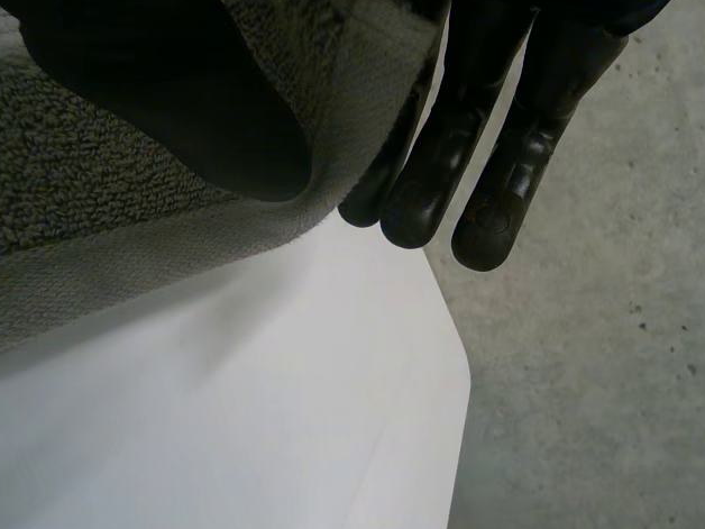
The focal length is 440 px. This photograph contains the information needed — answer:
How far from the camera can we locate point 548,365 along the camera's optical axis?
0.574 meters

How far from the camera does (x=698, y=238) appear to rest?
0.471 meters

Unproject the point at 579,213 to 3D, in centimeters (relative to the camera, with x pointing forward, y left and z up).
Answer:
(50.2, -25.8, 5.8)

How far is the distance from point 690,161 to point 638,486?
0.421 m

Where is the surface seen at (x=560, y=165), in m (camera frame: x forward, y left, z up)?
(0.492, -0.232, 0.110)

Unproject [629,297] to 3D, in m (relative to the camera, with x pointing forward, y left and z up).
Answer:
(0.513, -0.321, -0.038)

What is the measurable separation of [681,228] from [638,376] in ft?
0.614

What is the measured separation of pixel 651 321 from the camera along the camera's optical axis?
20.24 inches

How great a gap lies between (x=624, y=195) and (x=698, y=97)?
0.110m

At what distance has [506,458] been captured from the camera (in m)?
0.640

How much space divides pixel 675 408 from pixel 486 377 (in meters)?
0.219

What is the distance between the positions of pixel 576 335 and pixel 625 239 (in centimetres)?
13.0

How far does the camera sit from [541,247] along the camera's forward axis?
529mm

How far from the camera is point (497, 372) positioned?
1.972ft

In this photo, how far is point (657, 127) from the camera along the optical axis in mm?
451

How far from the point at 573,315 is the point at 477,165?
0.217m

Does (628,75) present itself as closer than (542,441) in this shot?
Yes

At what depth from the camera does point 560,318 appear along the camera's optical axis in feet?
1.800

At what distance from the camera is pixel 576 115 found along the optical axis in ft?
1.545
